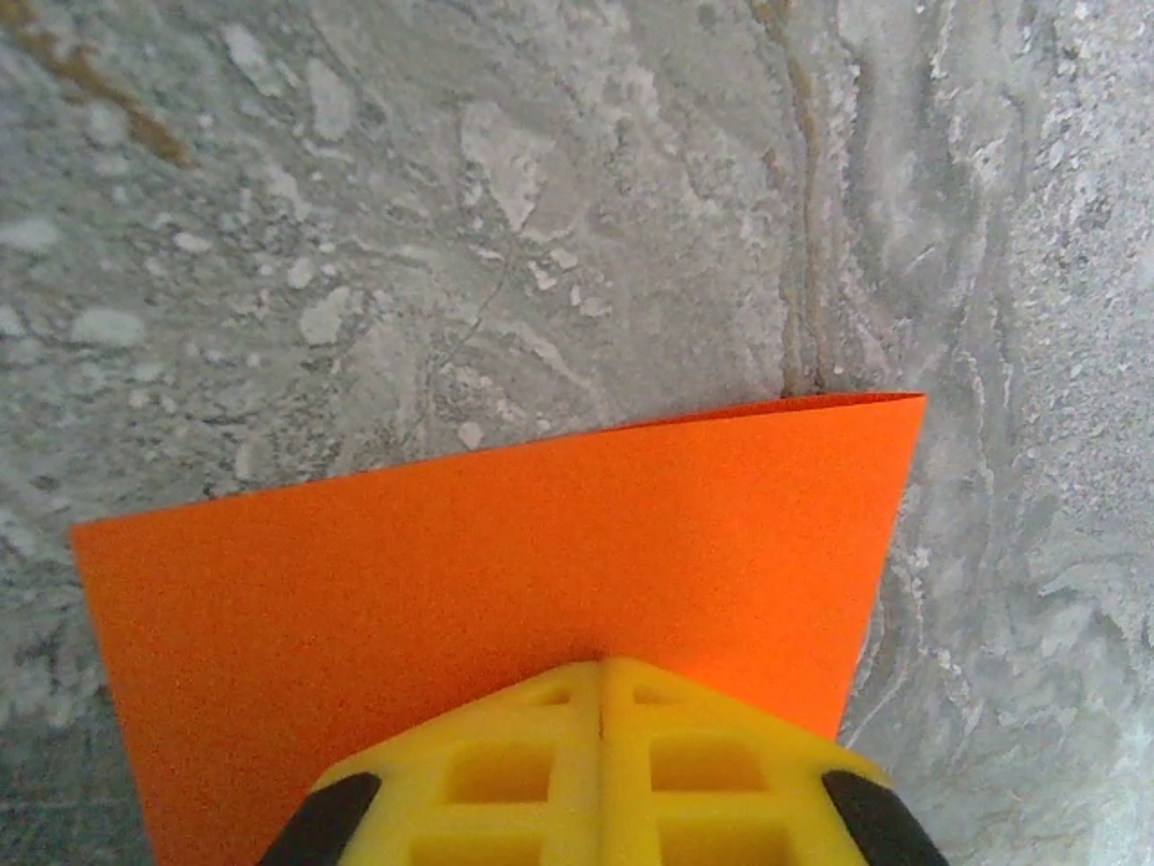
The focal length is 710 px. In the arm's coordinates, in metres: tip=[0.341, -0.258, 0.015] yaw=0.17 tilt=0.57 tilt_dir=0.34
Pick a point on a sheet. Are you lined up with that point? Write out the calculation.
Sheet: at (485, 560)
Going straight down, the gripper lands at: (592, 696)
Gap right in the image ≈ -0.016 m
Gap up in the image ≈ 0.027 m
Image right, in the arm's axes = (cos(yaw), sin(yaw)) = (cos(0.17), sin(0.17)) = (0.986, 0.169)
Image up, in the arm's axes = (-sin(yaw), cos(yaw)) = (-0.169, 0.986)
Move = gap right × image right + gap up × image up = -0.016 × (0.986, 0.169) + 0.027 × (-0.169, 0.986) = (-0.020, 0.024) m
Goal = tip + move = (0.341, -0.258) + (-0.020, 0.024) = (0.321, -0.234) m
Length of the move = √((-0.020)² + 0.024²) = 0.031 m
Lined up (within 0.02 m)? 0.031 ≥ 0.02, so no
